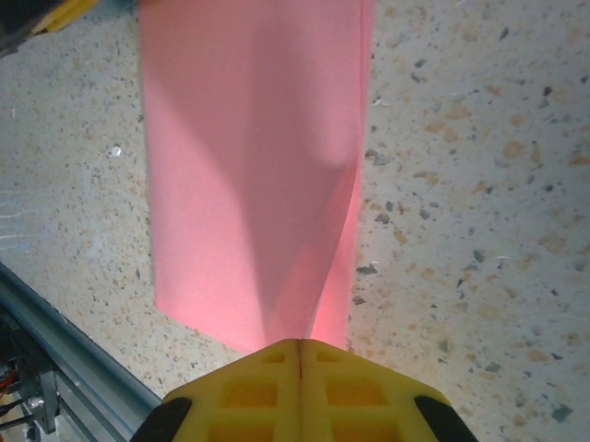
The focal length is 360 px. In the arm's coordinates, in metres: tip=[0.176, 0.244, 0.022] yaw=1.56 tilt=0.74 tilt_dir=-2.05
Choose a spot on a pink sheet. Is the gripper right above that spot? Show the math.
Pink sheet: pixel (254, 83)
Where the gripper would land: (332, 338)
Error right in the picture ≈ -0.026 m
Error up in the picture ≈ 0.074 m
Picture right, in the arm's axes = (cos(yaw), sin(yaw)) = (cos(1.56), sin(1.56)) = (0.011, 1.000)
Picture up, in the arm's axes = (-sin(yaw), cos(yaw)) = (-1.000, 0.011)
Move = error right · picture right + error up · picture up = -0.026 · (0.011, 1.000) + 0.074 · (-1.000, 0.011) = (-0.074, -0.025) m
Target = tip + move = (0.176, 0.244) + (-0.074, -0.025) = (0.102, 0.219) m
Length of the move = √((-0.074)² + (-0.025)²) = 0.078 m
Lined up (within 0.02 m)? 0.078 ≥ 0.02, so no
